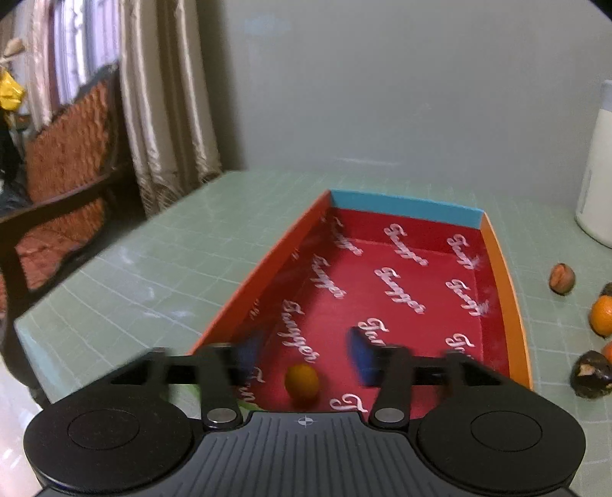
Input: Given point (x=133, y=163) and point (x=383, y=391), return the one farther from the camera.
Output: Point (x=133, y=163).
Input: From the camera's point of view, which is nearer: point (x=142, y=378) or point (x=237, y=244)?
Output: Point (x=142, y=378).
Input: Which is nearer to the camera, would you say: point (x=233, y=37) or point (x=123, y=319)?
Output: Point (x=123, y=319).
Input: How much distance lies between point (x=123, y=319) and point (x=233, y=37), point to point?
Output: 599 millimeters.
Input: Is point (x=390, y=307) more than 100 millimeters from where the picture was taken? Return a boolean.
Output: True
